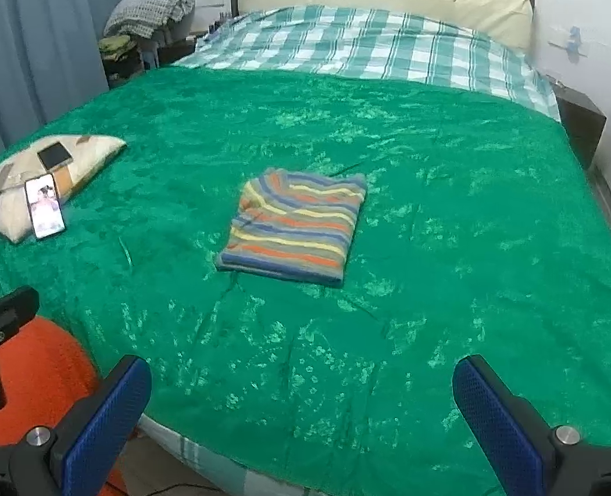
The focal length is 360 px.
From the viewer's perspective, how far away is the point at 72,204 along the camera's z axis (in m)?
0.666

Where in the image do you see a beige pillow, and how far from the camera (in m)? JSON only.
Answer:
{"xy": [11, 202], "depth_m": 0.588}

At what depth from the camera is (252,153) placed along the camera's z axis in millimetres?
769

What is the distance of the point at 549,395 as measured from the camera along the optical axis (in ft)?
1.147

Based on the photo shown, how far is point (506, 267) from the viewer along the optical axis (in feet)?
1.656

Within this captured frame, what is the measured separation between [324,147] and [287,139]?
0.097 m

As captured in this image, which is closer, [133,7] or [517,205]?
[517,205]

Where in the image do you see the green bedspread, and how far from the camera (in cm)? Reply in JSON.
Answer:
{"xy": [470, 216], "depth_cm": 59.1}

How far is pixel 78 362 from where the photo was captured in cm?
38.9

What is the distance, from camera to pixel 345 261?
51.6 cm

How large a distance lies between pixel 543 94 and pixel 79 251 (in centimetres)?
173.2

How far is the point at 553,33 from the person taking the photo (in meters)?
1.363

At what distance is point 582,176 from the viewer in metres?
0.709

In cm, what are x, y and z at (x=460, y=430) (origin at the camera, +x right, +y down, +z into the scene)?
(17.8, 20.7, 34.2)

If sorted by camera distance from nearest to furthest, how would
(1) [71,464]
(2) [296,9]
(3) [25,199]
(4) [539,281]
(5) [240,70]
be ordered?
(1) [71,464] → (4) [539,281] → (3) [25,199] → (5) [240,70] → (2) [296,9]

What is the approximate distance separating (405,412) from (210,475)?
276 mm

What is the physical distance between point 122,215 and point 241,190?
0.793 feet

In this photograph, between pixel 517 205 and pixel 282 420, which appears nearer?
pixel 282 420

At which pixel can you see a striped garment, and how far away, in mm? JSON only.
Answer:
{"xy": [298, 225], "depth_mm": 563}

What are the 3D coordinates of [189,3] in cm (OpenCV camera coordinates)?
(-80.7, -172.6, 198.3)
